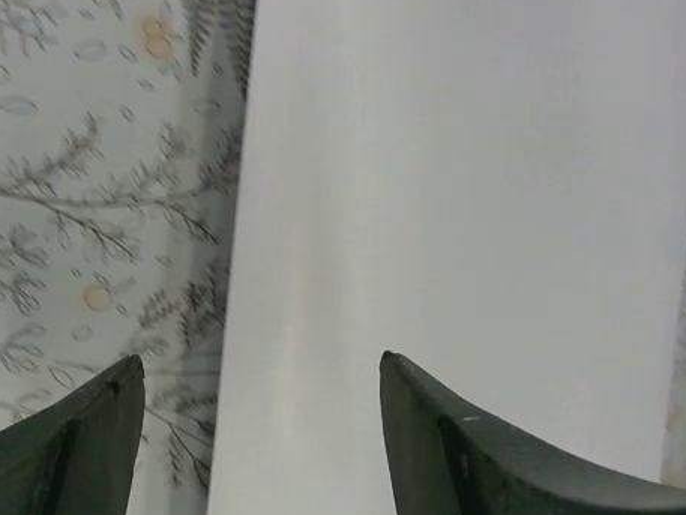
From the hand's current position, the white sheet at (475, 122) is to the right.
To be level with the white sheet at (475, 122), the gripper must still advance 16.2 centimeters.
